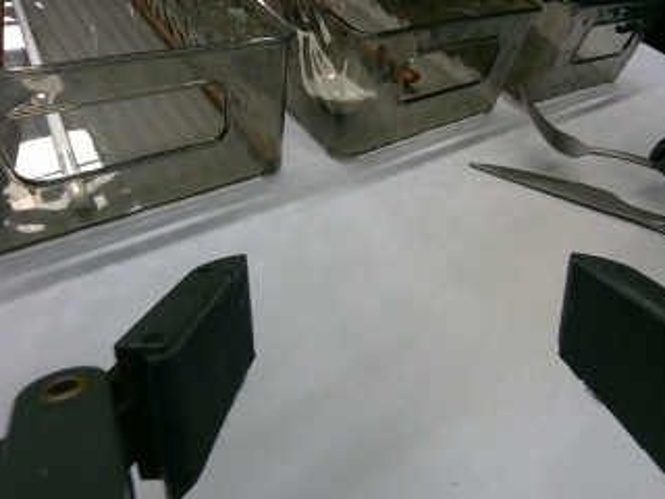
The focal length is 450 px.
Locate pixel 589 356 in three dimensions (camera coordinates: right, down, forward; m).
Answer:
(0.051, 0.021, 0.085)

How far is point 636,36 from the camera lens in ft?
1.188

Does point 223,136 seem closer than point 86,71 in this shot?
No

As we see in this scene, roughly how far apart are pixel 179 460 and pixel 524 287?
0.641ft

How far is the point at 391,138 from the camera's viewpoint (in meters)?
0.278

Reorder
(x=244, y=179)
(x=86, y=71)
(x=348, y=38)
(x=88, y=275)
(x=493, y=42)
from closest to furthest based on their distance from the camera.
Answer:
1. (x=86, y=71)
2. (x=88, y=275)
3. (x=348, y=38)
4. (x=244, y=179)
5. (x=493, y=42)

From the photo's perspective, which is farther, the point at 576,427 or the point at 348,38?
the point at 348,38

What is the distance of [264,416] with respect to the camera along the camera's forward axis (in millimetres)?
166

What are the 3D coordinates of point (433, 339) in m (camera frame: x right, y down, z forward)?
(0.045, 0.040, 0.196)

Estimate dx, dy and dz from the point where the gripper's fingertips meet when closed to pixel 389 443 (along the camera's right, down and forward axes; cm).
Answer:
(0.2, 6.4, 5.2)

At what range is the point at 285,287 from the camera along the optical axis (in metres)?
0.205

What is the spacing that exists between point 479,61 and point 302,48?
116 mm

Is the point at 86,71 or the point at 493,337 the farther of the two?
the point at 493,337

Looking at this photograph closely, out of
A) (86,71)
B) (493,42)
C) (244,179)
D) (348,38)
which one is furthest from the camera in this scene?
(493,42)

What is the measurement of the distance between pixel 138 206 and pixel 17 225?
1.78 inches

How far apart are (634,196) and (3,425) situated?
1.157 ft

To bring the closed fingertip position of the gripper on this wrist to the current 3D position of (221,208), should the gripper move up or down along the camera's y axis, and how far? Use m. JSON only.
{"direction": "up", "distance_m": 0.028}

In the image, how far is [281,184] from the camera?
0.249 meters

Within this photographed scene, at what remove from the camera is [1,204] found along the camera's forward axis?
18.0 cm

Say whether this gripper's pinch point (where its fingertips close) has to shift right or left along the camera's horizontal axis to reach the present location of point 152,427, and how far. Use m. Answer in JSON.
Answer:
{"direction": "left", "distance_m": 0.046}

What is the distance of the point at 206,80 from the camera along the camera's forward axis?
189 millimetres

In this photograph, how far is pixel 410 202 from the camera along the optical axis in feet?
0.830

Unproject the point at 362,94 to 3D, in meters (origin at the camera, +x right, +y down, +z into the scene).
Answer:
(0.016, -0.081, 0.236)

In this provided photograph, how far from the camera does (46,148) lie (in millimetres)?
227

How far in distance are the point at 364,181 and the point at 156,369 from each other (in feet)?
0.683

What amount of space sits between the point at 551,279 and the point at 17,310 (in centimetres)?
24.0

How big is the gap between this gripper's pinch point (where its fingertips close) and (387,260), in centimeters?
11.1
